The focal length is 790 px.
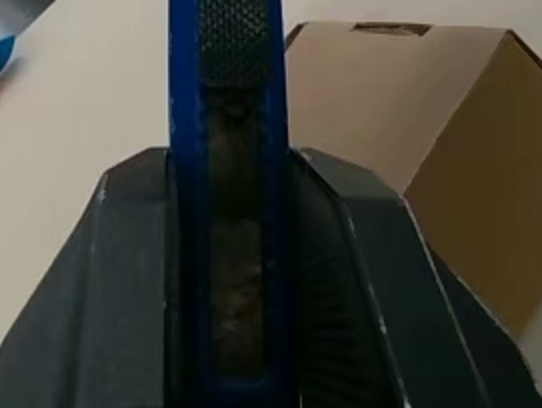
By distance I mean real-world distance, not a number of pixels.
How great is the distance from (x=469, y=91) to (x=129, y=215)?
0.465 ft

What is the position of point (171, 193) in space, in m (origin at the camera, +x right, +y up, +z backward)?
(-0.010, 0.001, -0.080)

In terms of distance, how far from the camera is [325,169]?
8.6 cm

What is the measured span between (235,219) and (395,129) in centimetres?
12.9

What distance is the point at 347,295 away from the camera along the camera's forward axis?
71 millimetres

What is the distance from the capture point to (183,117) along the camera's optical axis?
0.296 feet

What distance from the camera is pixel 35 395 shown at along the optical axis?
62mm

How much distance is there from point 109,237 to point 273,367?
0.024m

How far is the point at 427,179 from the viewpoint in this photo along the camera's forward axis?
0.194 meters

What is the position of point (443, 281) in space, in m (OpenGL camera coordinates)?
(0.015, -0.006, -0.072)

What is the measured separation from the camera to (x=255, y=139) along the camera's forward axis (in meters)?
0.090

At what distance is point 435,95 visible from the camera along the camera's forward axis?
0.673 ft

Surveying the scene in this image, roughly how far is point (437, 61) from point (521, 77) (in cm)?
2.2

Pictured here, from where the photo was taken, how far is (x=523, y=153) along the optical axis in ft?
0.684

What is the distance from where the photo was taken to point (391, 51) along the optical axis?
9.15 inches

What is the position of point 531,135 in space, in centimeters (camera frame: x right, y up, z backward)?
(6.6, 1.8, -20.9)
